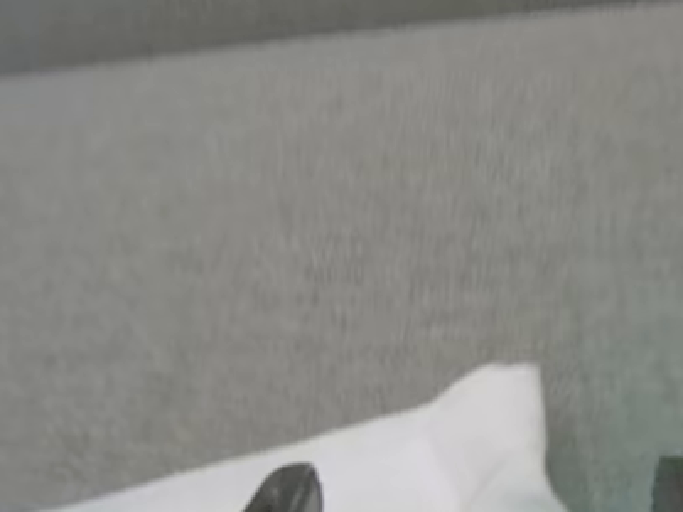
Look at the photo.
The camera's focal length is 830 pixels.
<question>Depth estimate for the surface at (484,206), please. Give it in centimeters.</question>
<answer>The depth is 18.3 cm.</answer>
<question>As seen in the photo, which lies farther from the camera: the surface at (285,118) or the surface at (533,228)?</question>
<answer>The surface at (285,118) is farther.</answer>
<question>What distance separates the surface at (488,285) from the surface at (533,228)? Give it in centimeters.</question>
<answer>The distance is about 1.7 cm.</answer>
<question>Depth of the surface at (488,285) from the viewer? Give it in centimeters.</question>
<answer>It's about 16.9 cm away.</answer>
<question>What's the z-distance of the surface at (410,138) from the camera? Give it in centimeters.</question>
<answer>It's roughly 20.2 cm from the lens.</answer>
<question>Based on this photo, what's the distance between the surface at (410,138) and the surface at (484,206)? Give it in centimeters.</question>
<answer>Around 2.8 cm, point to point.</answer>
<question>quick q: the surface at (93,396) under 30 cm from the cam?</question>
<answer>Yes</answer>
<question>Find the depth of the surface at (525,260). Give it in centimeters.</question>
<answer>I'd say 17.1 cm.</answer>
